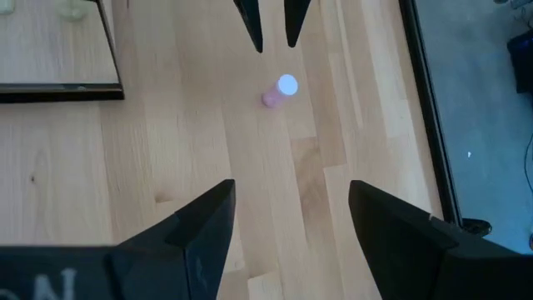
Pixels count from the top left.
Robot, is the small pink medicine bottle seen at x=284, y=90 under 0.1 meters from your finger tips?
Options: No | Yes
No
